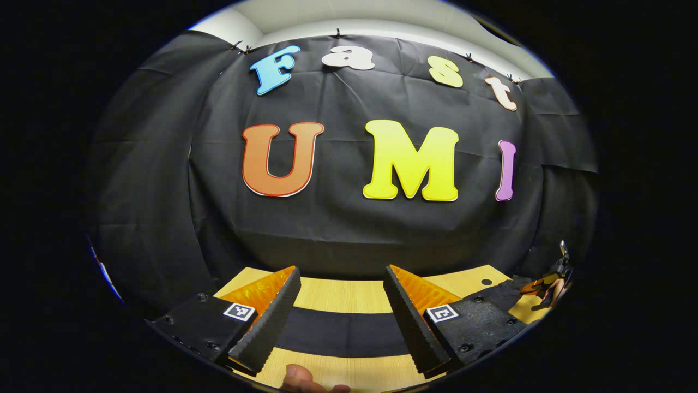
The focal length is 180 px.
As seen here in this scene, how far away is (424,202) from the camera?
1.744 feet

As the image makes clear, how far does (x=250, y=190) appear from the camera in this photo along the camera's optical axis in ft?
1.78

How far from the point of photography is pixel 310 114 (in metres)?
0.53

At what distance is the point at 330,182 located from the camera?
1.770 ft

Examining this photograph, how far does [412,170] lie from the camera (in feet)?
1.73

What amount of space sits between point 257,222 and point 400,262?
52.7cm

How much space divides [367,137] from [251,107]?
0.48 m

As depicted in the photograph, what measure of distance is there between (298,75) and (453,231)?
91.6 cm

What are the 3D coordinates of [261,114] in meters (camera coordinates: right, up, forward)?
(-0.326, 0.366, 0.528)

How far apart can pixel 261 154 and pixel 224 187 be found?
8.11 inches

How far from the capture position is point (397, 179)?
0.53 meters

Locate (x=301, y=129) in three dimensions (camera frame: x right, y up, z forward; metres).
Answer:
(-0.157, 0.271, 0.531)

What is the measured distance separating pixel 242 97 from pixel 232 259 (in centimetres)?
79.1

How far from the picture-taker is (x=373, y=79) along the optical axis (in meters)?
0.52

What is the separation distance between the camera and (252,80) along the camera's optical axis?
510 mm

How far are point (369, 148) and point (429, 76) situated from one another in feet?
1.56

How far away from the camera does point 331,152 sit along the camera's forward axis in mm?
537

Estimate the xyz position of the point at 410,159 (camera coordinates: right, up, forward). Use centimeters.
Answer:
(20.2, 14.9, 52.4)
